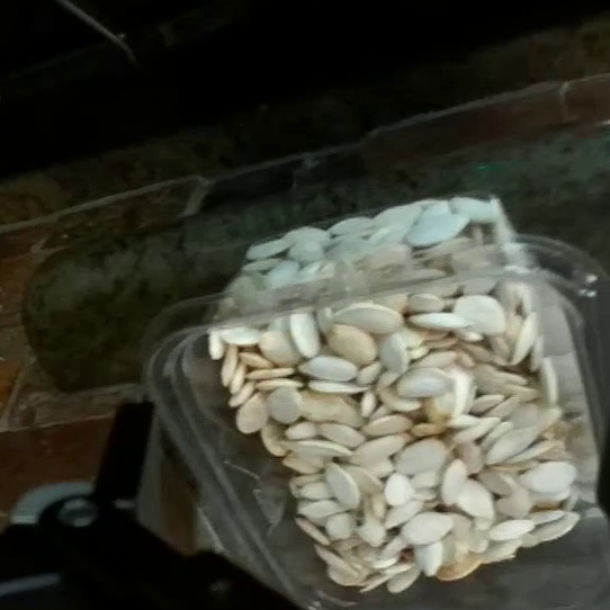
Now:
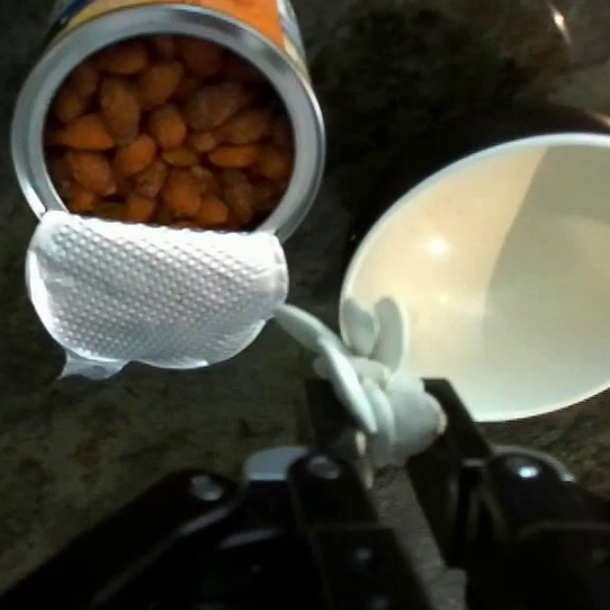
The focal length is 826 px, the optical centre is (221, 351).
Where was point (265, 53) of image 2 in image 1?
out of view
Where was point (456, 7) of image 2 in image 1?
out of view
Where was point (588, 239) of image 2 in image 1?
out of view
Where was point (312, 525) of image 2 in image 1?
on the gripper
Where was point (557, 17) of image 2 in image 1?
out of view
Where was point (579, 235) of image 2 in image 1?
out of view
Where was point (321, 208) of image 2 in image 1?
out of view
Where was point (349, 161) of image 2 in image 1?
out of view
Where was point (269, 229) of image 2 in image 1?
out of view
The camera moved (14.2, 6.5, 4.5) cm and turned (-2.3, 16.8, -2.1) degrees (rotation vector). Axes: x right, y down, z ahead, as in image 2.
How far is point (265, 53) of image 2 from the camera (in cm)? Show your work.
Match in image 1: out of view, so can't triangulate
Depth ~ 20.8 cm
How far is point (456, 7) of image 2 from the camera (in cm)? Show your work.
Match in image 1: out of view, so can't triangulate
Depth ~ 26.4 cm
